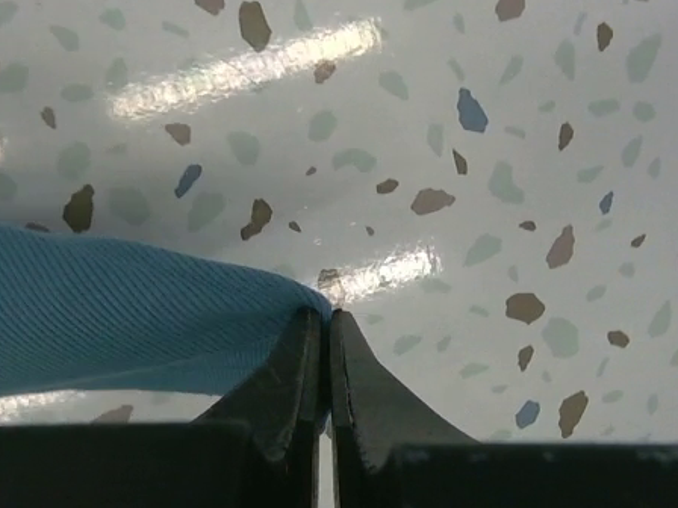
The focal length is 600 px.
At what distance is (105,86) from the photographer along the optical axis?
240 millimetres

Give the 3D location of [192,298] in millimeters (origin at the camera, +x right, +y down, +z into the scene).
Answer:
(-40, 12, 162)

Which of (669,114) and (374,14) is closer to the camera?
(374,14)

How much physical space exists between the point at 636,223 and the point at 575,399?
97 millimetres

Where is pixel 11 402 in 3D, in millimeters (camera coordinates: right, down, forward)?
(-143, 65, 256)

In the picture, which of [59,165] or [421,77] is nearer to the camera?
[59,165]

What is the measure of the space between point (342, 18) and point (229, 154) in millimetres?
76

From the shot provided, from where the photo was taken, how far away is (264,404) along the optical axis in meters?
0.087

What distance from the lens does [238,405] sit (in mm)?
86

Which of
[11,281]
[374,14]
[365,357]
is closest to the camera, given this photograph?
[365,357]

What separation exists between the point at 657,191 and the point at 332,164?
16.7 cm

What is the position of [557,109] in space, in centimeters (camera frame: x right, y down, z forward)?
(10.3, -6.8, 28.1)

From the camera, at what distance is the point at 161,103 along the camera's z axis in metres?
0.245

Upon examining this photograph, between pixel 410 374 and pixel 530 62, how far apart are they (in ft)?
0.515

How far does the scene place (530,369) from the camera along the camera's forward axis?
30.4cm

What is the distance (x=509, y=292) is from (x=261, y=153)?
138 millimetres

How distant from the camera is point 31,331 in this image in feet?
0.537

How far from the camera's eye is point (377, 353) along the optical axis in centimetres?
28.6

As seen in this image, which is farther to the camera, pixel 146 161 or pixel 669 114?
pixel 669 114

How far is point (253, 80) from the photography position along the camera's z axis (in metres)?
0.251

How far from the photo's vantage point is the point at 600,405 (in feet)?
1.039

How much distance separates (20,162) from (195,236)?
0.076 metres

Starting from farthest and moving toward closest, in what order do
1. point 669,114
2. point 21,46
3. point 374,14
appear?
point 669,114
point 374,14
point 21,46
